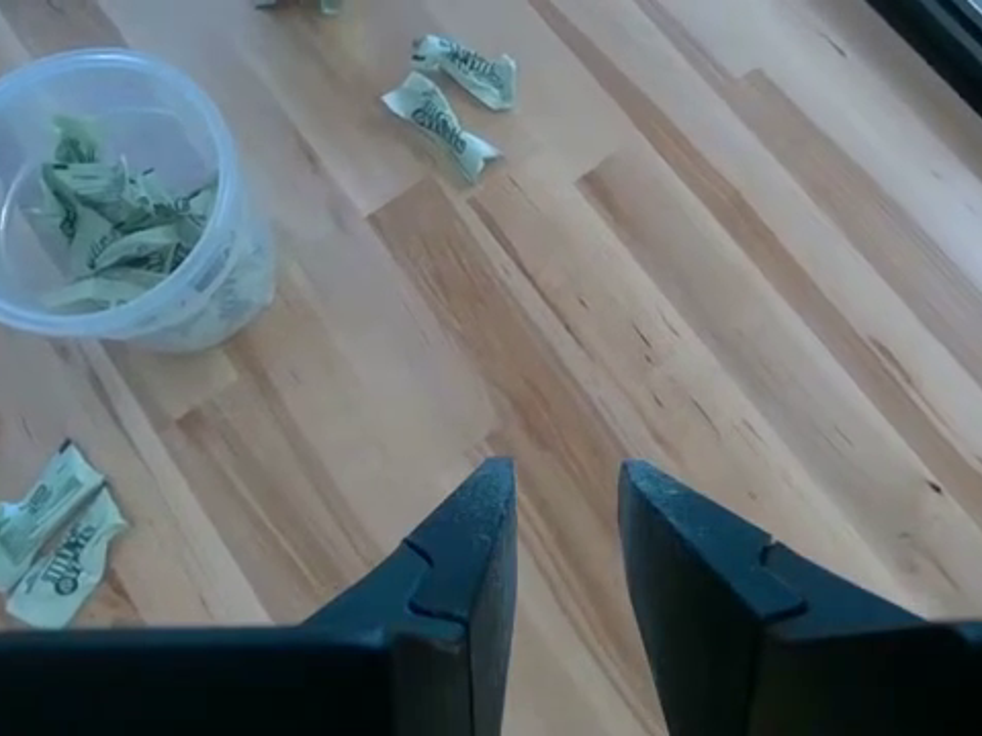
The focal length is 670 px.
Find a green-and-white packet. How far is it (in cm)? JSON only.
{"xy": [62, 579], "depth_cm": 27.5}
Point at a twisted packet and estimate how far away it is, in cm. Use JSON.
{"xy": [416, 101], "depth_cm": 32.1}
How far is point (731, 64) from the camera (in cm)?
33.2
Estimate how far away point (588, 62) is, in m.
0.333
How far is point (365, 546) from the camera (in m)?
0.284
